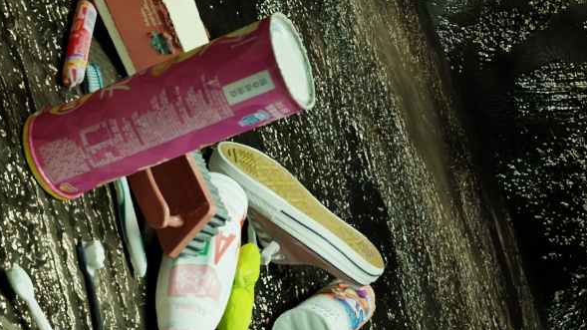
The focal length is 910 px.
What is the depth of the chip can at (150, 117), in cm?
66.8
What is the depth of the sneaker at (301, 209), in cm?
101.1
